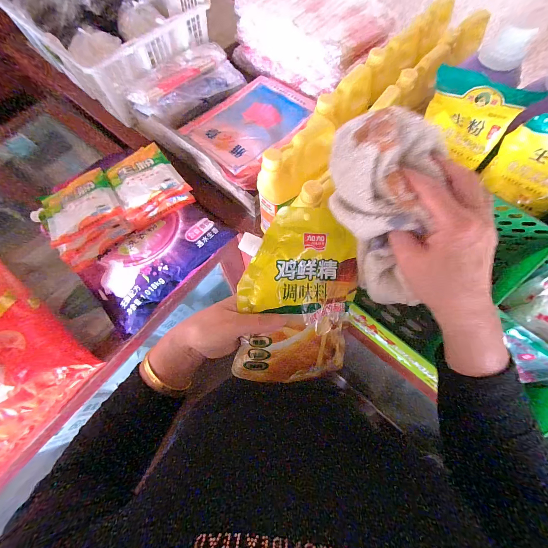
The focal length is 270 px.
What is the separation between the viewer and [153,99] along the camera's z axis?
0.591m

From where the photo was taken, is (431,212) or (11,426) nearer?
(431,212)

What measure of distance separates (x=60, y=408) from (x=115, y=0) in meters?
0.965

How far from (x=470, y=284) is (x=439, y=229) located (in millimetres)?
53

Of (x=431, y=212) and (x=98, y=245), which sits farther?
(x=98, y=245)

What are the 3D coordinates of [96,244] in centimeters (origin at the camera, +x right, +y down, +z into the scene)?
(-33.3, -5.5, 49.9)

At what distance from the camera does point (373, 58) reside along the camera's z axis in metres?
0.464

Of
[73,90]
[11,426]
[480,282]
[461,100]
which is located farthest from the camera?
[73,90]

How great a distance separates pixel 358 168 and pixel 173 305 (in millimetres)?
464

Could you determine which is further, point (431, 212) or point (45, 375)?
point (45, 375)

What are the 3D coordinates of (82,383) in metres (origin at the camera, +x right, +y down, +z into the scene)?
(-0.347, 0.199, 0.483)

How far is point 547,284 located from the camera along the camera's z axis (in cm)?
37.6

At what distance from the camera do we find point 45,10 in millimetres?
612

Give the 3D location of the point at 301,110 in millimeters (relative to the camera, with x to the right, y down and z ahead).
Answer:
(65, -381, 621)

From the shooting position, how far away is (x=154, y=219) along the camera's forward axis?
541mm

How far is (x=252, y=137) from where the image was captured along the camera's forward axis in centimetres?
59.3

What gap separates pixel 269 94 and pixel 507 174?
526 millimetres

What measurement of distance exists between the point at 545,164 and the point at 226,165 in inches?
20.11

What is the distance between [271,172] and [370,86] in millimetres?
278

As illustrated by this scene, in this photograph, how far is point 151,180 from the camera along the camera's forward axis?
531mm

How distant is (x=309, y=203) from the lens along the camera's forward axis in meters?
0.366

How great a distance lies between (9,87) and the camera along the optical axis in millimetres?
1162

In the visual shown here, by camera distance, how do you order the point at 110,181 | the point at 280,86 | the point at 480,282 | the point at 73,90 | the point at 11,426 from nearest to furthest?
the point at 480,282, the point at 11,426, the point at 110,181, the point at 280,86, the point at 73,90
